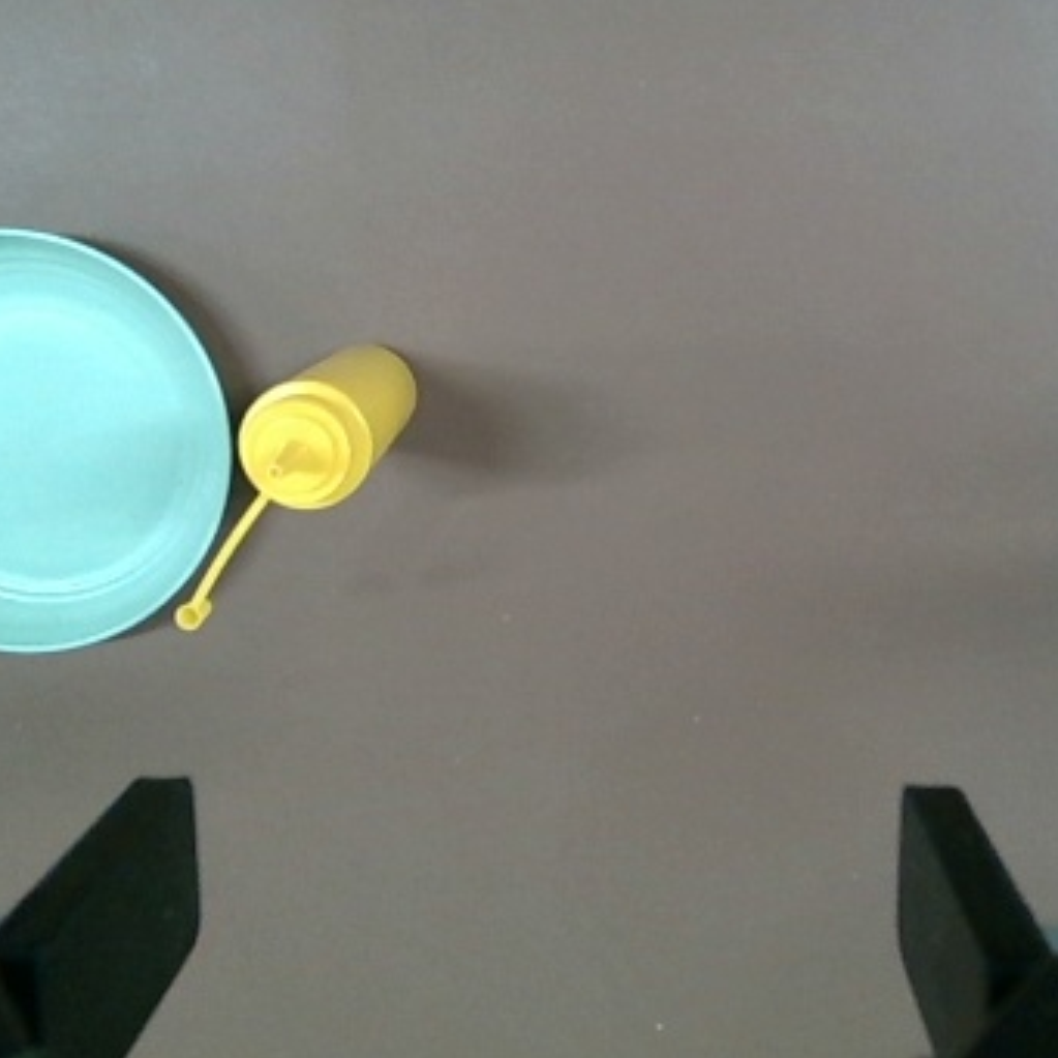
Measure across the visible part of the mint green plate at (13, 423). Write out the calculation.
True span ~ 19.6 cm
Opposite edges: (13, 231), (13, 650)
Span in the image = 650 - 231 = 419 px
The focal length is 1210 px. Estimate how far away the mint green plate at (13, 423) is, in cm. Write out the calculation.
Distance = focal length * true span / span in the image = 1210 * 19.6 / 419 = 56.6 cm
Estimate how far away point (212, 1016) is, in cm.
61.8
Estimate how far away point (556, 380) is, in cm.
57.0
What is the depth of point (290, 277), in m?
0.562
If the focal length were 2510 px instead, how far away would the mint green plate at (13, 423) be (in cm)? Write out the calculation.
Distance = focal length * true span / span in the image = 2510 * 19.6 / 419 = 117.4 cm
